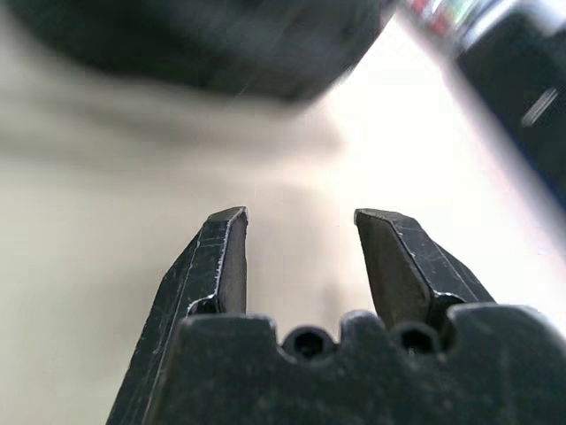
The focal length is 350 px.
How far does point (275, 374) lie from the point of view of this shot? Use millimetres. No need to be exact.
51 millimeters
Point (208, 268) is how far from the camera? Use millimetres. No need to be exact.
67 millimeters
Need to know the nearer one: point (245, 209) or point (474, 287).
point (474, 287)
